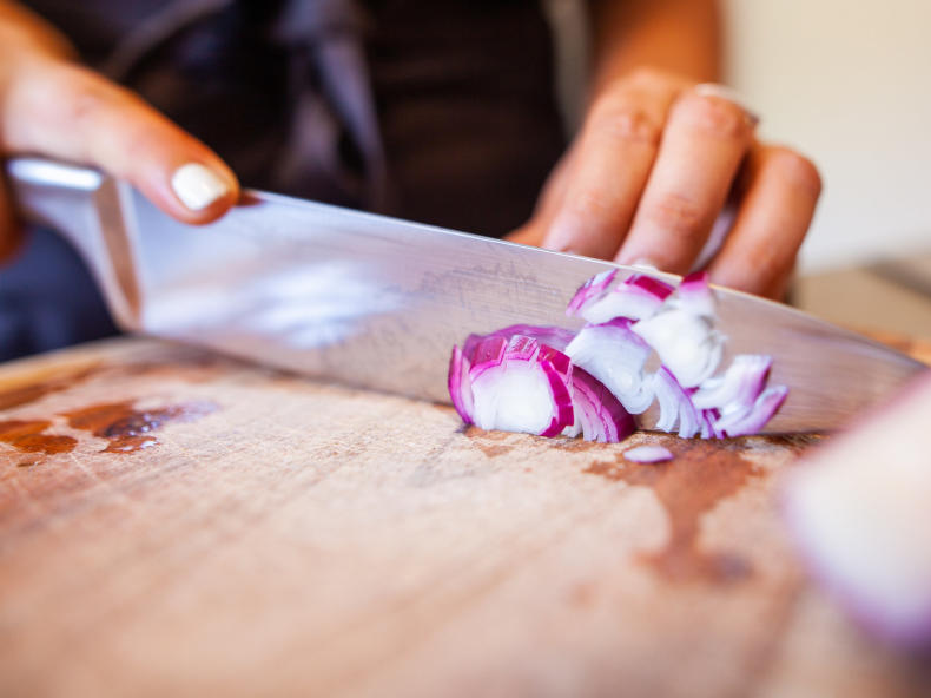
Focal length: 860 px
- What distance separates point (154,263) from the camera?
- 8.5in
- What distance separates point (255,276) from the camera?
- 8.0in
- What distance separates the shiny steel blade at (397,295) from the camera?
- 7.4in
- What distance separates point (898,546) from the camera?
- 4.3in
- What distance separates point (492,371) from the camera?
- 6.9in
